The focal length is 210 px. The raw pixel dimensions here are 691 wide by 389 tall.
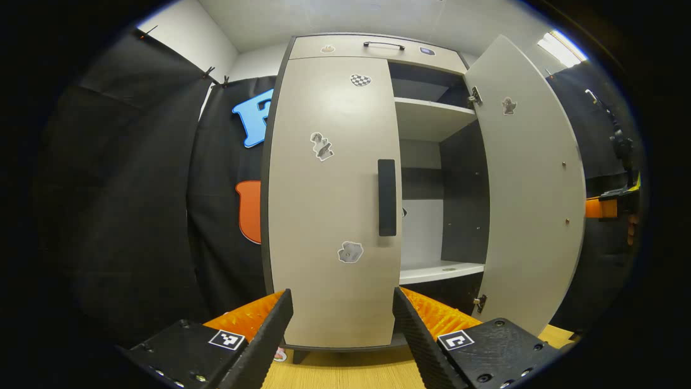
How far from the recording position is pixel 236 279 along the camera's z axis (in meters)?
0.682

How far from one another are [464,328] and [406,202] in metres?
0.568

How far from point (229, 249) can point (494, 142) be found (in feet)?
3.109

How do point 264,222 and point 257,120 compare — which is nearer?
point 264,222

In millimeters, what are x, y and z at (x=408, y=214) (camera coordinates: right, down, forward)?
(203, 70, 619)

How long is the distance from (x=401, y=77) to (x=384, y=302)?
614mm

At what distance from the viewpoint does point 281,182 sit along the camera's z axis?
0.345 meters

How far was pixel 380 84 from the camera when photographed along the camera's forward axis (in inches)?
14.72

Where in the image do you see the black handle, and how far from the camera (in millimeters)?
[386,197], 320 millimeters

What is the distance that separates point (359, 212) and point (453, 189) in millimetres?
369

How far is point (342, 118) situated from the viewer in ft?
1.187

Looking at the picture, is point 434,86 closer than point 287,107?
No

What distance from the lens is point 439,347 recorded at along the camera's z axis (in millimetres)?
57

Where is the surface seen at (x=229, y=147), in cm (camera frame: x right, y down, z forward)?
(-49.1, -23.4, 73.8)

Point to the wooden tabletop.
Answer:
(350,384)

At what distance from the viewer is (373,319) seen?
0.334 m

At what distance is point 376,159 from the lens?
0.359 metres

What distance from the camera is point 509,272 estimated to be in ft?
0.928

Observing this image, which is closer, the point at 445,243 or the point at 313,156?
the point at 313,156
